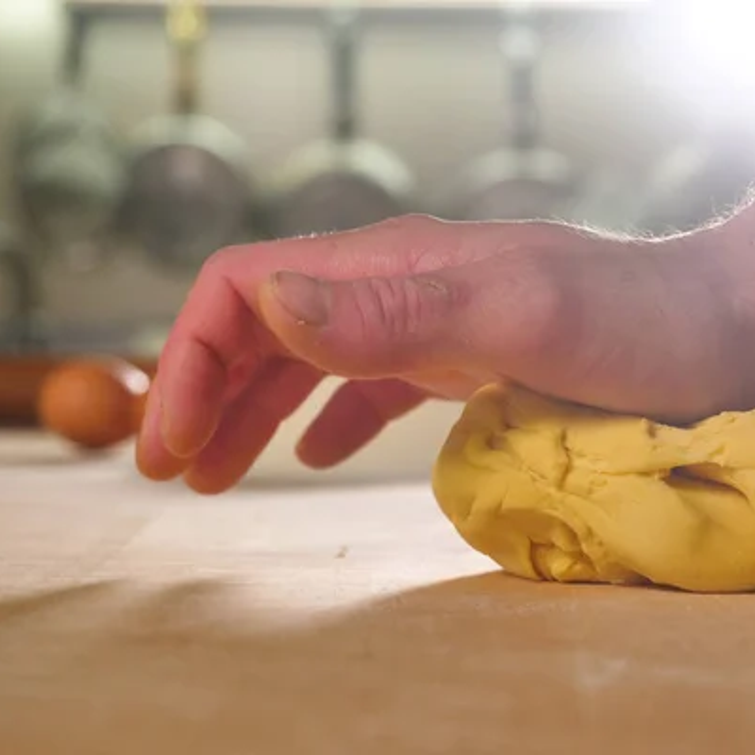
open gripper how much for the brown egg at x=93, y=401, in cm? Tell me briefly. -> The brown egg at x=93, y=401 is approximately 4.8 centimeters in width.
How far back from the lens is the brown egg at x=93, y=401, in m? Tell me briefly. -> The brown egg at x=93, y=401 lies at roughly 1.044 meters from the camera.
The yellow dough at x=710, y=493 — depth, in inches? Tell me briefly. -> Along the camera's viewing axis, the yellow dough at x=710, y=493 is 21.5 inches out.
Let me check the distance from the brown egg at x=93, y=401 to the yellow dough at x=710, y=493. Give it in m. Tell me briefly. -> distance from the brown egg at x=93, y=401 to the yellow dough at x=710, y=493 is roughly 0.573 meters
